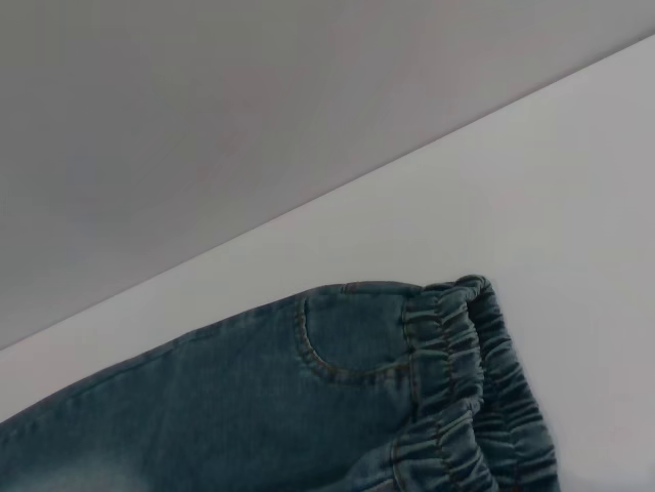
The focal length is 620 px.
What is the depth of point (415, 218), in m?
0.440
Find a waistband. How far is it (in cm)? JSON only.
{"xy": [461, 390], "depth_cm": 32.9}
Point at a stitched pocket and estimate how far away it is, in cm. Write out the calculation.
Pixel: (353, 343)
Edge pixels: (351, 294), (351, 383)
Size in the image = 383 - 294 = 89 px
Actual size ≈ 5.9 cm
Depth = focal length · actual size / size in the image = 620 · 5.9 / 89 = 41.1 cm
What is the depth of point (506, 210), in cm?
40.3
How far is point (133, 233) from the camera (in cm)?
50.4
